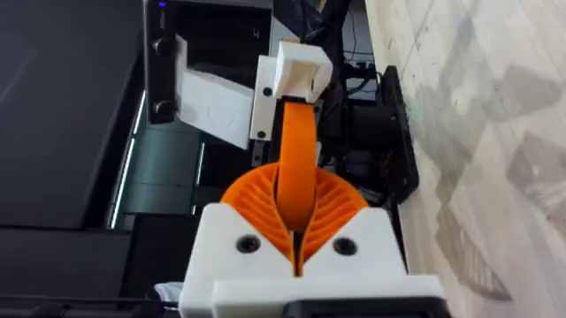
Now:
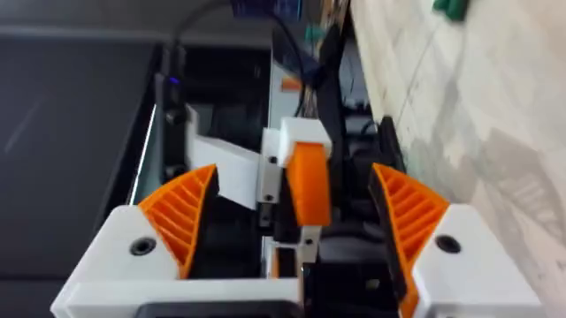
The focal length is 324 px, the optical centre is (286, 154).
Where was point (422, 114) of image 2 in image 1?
[430, 59]
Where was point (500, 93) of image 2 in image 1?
[523, 23]
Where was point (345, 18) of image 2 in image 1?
out of view
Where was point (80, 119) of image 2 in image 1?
[71, 74]
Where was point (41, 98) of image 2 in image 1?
[28, 50]
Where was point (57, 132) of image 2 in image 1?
[46, 87]
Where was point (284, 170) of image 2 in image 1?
[278, 102]
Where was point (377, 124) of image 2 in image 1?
[380, 76]
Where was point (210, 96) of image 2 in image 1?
[206, 57]
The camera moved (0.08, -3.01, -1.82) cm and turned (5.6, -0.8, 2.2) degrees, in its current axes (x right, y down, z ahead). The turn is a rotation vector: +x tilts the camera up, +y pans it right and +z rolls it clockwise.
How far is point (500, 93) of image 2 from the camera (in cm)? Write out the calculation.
Match in image 1: (523, 23)
Lens distortion: small
Corrected for the turn = (523, 23) rotated by (-5.6, 0.8, -2.2) degrees = (517, 49)
Parallax in y = 49 - 93 = -44 px
Pixels from centre = 49 - 154 = -105 px
Depth = (focal length * move down - pixels from centre * move ahead) / parallax = (324 * (-3.01) - (-105) * (-1.82)) / (-44) = (-975.24 - 191.1) / (-44) = -1166.34 / (-44) = 26.5 cm
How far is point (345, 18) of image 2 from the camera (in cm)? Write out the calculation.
Match in image 1: out of view, so can't triangulate
Depth: about 116.3 cm
